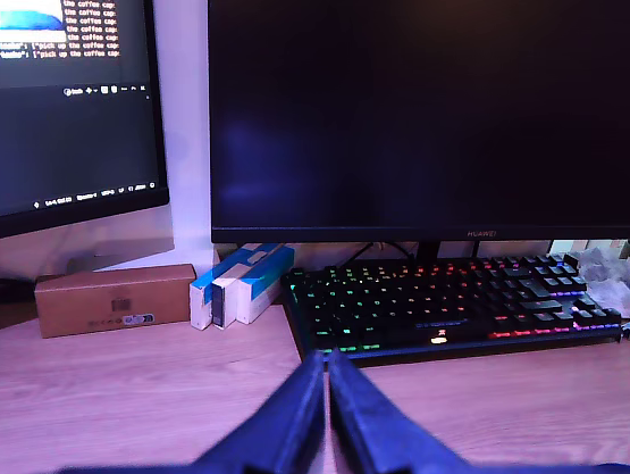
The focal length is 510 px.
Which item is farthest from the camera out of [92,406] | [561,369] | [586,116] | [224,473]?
[561,369]

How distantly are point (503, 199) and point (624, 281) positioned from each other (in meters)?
0.247

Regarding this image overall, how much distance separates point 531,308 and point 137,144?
0.433m

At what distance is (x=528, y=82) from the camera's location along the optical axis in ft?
1.517

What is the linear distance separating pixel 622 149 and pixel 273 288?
14.92 inches

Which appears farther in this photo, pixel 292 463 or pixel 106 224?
pixel 106 224

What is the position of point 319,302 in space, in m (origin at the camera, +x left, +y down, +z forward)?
(-0.005, 0.067, 0.519)

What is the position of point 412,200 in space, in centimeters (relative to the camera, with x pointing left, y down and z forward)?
(-9.3, -3.5, 49.2)

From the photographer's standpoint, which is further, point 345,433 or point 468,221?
point 468,221

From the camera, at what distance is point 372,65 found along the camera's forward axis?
430mm

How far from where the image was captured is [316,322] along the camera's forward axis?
494 millimetres

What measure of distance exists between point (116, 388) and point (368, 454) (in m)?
0.422

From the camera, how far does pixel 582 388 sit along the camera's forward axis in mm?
502

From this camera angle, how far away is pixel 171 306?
0.525 m

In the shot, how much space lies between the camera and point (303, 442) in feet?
0.282

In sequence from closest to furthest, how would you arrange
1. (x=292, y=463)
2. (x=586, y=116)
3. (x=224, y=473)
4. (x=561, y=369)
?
(x=224, y=473) → (x=292, y=463) → (x=586, y=116) → (x=561, y=369)

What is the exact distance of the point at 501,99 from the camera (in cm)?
46.4

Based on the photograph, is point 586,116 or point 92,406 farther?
point 586,116

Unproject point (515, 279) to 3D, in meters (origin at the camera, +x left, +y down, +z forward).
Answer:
(-0.231, 0.049, 0.597)

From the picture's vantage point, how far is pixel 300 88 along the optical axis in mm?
426

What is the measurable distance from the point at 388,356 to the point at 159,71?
341mm

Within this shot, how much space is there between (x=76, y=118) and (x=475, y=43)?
339 mm

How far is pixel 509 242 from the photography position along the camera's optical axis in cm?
72.5
